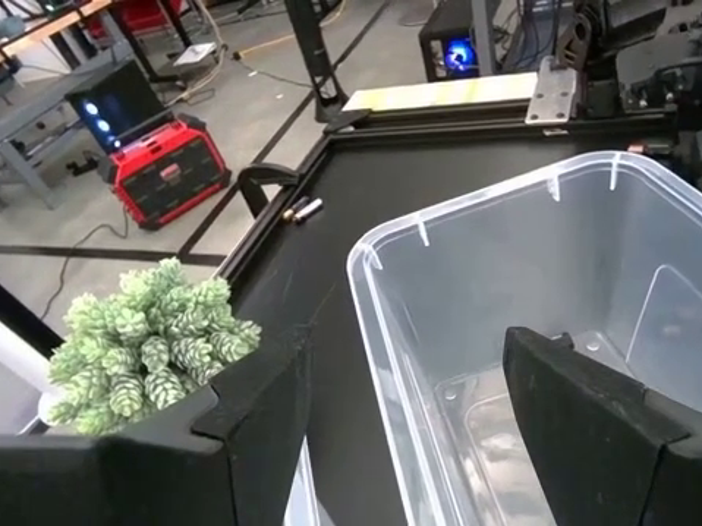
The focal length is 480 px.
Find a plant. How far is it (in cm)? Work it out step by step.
Pixel: (160, 336)
Opposite edges: (56, 385), (227, 299)
Apparent size = sqrt((227 - 56)**2 + (385 - 299)**2) = 191 px
True size ~ 13.6 cm
Distance = focal length * true size / apparent size = 480 * 13.6 / 191 = 34.2 cm
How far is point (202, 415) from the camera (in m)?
0.065
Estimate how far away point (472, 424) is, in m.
0.351
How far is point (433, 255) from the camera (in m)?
0.307
